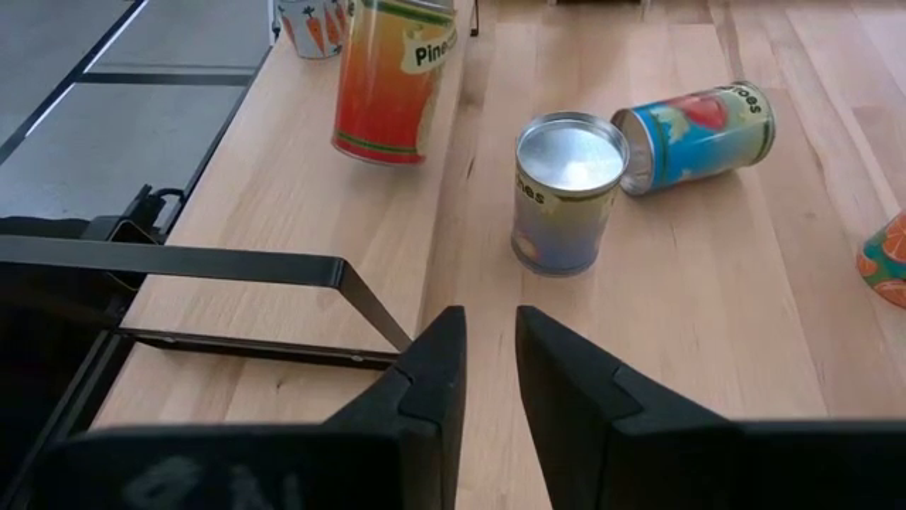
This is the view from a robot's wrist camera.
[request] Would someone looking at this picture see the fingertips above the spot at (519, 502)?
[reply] Yes.
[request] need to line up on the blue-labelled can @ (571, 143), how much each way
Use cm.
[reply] That's 6.3cm right and 2.1cm up.
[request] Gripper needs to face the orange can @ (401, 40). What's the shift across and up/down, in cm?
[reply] Roughly 4.0cm left and 7.9cm up.
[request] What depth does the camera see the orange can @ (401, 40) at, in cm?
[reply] The camera is 26.7cm from the orange can @ (401, 40).
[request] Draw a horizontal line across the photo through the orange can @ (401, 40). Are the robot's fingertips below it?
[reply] Yes.
